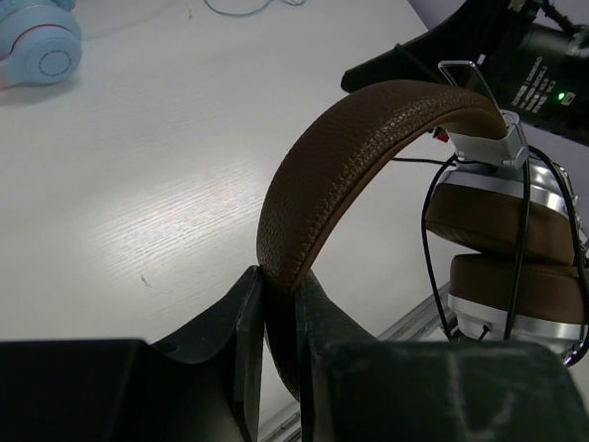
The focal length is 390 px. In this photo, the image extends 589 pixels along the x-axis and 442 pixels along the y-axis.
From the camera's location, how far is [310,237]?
108 millimetres

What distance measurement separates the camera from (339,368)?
0.03 m

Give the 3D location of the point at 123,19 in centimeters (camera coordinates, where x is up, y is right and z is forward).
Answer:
(26.0, -22.1, 50.4)

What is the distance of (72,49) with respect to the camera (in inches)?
16.01

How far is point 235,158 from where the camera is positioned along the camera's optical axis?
0.49 m

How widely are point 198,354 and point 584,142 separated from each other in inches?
10.75

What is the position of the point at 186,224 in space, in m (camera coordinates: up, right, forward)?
(-0.005, -0.121, 0.436)

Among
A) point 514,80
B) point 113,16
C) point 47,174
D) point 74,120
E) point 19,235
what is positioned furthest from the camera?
point 113,16

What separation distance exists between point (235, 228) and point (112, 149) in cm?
16.3

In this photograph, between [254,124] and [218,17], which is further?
[218,17]

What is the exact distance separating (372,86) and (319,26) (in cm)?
57.6

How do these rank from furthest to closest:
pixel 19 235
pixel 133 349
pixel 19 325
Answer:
pixel 19 235 > pixel 19 325 > pixel 133 349

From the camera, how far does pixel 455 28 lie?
23.8cm

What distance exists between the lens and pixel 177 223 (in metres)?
0.43

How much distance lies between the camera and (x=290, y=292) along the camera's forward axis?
11.3 cm

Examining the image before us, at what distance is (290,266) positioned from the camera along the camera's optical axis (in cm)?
11.1

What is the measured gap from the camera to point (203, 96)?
1.662 ft

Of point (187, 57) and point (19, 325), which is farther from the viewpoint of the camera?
point (187, 57)

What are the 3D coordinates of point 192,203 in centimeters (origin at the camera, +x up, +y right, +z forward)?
(2.0, -11.8, 44.8)

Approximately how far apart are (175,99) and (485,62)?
0.37 m

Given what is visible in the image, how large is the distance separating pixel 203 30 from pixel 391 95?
0.51 m

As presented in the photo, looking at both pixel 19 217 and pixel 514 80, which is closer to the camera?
pixel 514 80

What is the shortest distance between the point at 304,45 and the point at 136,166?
335mm
